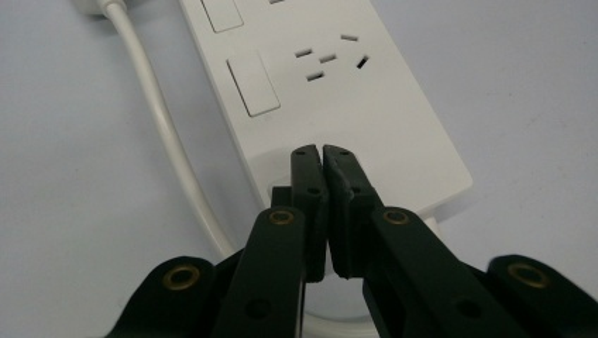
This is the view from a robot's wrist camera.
| point x=198, y=189 depth value | 12 cm. |
| power strip visible | True. |
